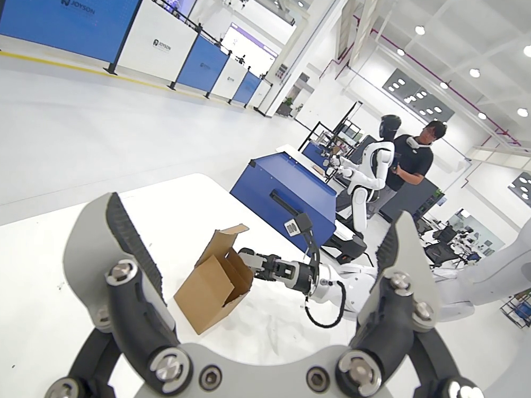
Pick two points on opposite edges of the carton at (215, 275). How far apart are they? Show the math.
True size ~ 10.7 cm
Endpoints: (195, 263), (246, 295)
Size in pixels = sqrt((246 - 195)**2 + (295 - 263)**2) = 60 px
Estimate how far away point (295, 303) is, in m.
0.639
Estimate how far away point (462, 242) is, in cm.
559.0
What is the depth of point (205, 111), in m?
4.688
